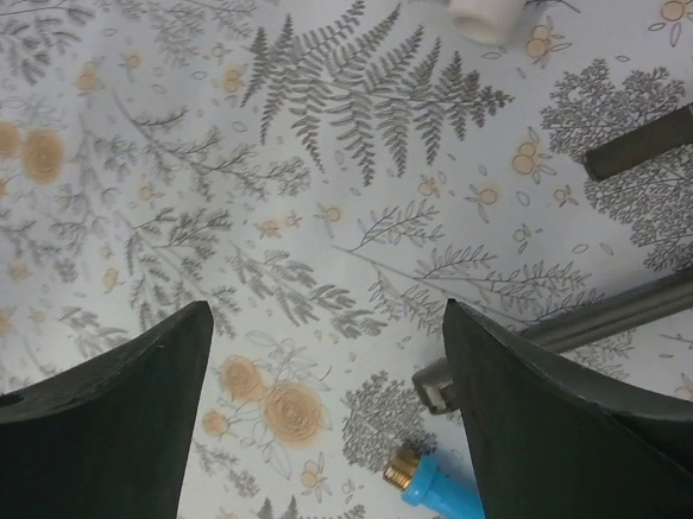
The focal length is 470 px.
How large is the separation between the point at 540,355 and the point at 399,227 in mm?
171

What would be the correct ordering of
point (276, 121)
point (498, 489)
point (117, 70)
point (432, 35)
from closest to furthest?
point (498, 489) → point (432, 35) → point (276, 121) → point (117, 70)

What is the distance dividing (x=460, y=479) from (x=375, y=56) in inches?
9.66

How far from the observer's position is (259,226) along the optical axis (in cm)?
29.1

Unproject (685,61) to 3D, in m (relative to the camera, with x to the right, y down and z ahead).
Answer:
(0.162, -0.095, 0.225)

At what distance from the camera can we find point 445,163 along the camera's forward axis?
0.258 metres

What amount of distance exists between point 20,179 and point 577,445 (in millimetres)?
401

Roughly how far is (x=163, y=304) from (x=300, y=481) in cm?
14.7

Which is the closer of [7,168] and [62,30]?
[62,30]

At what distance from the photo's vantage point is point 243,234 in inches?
11.59

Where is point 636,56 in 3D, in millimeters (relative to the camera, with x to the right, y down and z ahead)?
(142, -100, 230)

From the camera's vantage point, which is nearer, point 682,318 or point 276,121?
point 682,318

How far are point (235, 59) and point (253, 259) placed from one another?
126mm

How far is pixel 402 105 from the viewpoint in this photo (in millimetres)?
262

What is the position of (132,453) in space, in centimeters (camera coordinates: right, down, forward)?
(-4.2, 3.8, 8.9)

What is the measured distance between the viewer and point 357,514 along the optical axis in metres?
0.284

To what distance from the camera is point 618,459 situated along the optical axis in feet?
0.204

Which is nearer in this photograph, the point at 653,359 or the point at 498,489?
the point at 498,489

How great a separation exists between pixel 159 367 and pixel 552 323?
19.9 centimetres

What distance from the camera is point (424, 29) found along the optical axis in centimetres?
25.6

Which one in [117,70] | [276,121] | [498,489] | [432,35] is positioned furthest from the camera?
[117,70]

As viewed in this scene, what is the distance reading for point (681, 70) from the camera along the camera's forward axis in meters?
0.225

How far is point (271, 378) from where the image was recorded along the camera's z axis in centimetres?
29.5
